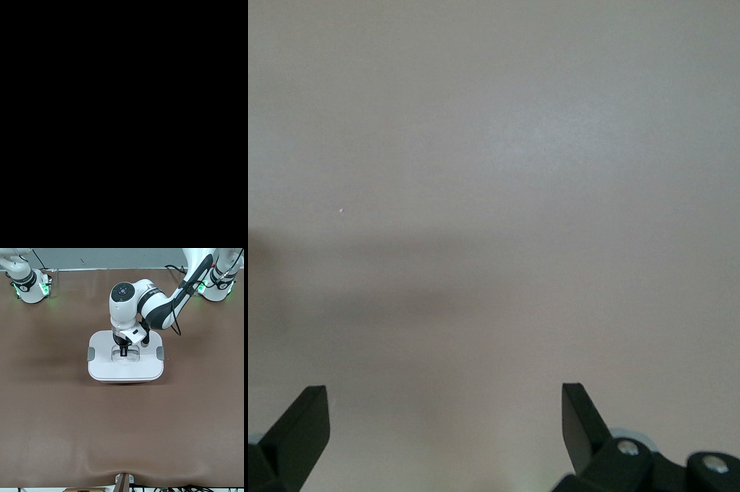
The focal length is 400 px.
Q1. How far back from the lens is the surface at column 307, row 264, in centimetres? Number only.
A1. 59.5

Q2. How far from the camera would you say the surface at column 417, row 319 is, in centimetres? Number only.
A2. 61.1

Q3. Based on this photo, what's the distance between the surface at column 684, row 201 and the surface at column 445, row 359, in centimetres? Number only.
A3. 42.9

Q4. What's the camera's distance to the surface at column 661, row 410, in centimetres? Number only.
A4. 64.1

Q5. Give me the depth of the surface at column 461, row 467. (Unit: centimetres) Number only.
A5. 65.5

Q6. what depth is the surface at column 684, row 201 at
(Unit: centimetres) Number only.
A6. 58.6

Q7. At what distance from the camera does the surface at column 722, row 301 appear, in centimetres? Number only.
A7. 61.2

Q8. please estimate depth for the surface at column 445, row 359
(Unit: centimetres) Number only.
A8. 62.3

